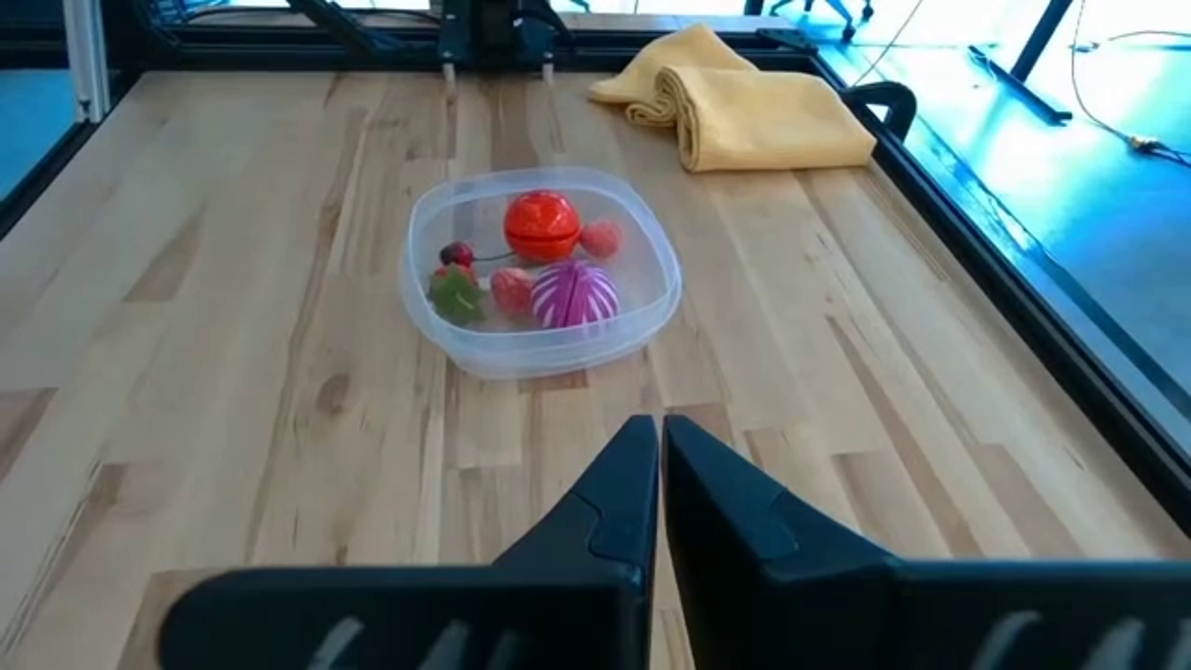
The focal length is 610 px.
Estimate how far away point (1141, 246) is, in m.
2.150
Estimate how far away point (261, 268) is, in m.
0.426
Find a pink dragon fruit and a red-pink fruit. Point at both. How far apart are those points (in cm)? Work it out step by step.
Pink dragon fruit: at (572, 296), depth ~ 37.9 cm
Red-pink fruit: at (510, 278), depth ~ 40.1 cm
Gap in the image plane ~ 4.4 cm
Depth gap = 40.1 - 37.9 = 2.2 cm
Total distance = sqrt(gap in the image plane**2 + depth gap**2) = sqrt(4.4**2 + 2.2**2) = 4.9 cm
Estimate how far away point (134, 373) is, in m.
0.356
